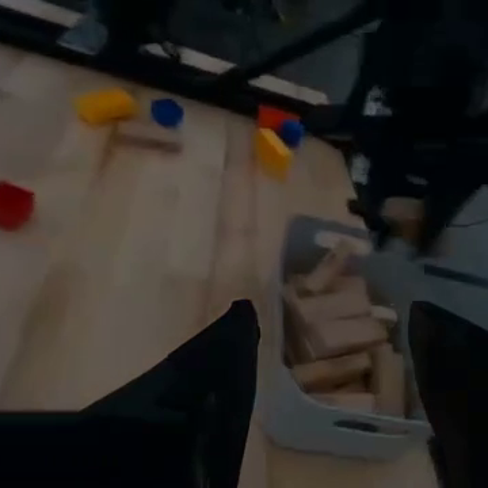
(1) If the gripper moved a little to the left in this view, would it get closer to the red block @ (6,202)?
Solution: yes
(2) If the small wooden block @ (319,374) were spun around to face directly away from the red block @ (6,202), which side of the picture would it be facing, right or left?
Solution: right
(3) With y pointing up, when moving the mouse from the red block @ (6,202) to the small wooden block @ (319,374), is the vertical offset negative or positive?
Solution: negative
